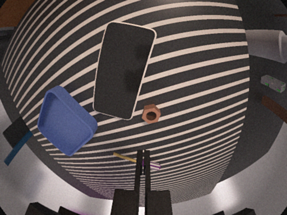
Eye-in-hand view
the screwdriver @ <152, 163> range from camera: 23.0cm
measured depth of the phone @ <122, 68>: 13.6cm
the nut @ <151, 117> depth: 17.4cm
